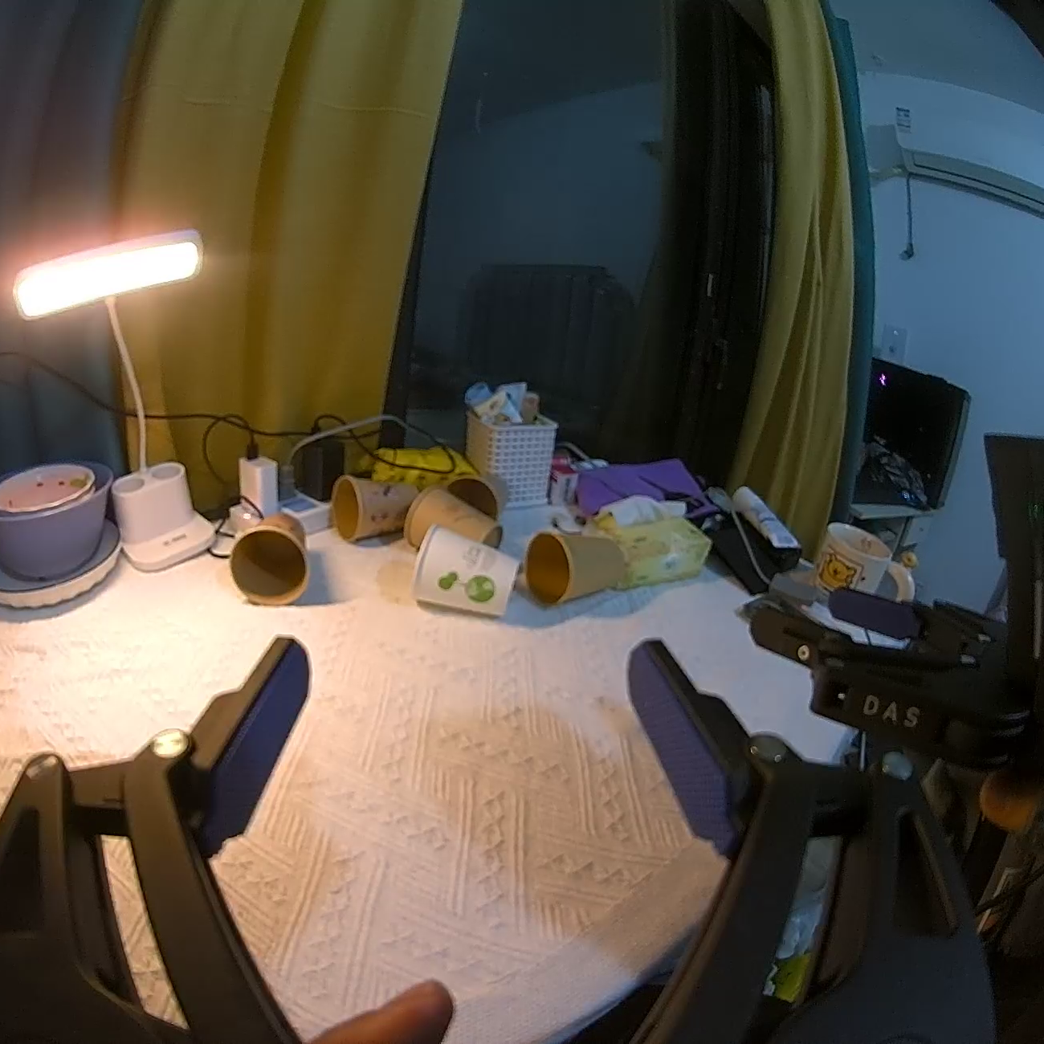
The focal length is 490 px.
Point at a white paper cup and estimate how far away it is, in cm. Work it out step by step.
Position in the image: (466, 574)
Edges: (417, 559), (512, 589)
Size in pixels = sqrt((512 - 417)**2 + (589 - 559)**2) = 100 px
Physical size ~ 8.3 cm
Depth = focal length * physical size / size in pixels = 490 * 8.3 / 100 = 40.7 cm
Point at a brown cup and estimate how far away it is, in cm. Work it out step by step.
Position in the image: (434, 505)
Edges: (406, 517), (489, 516)
Size in pixels = sqrt((489 - 406)**2 + (517 - 516)**2) = 83 px
Physical size ~ 8.3 cm
Depth = focal length * physical size / size in pixels = 490 * 8.3 / 83 = 49.0 cm
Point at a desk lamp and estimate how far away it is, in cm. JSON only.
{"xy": [162, 531], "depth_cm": 45.7}
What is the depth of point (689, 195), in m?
0.96
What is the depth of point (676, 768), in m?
0.09
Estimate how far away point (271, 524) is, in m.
0.41
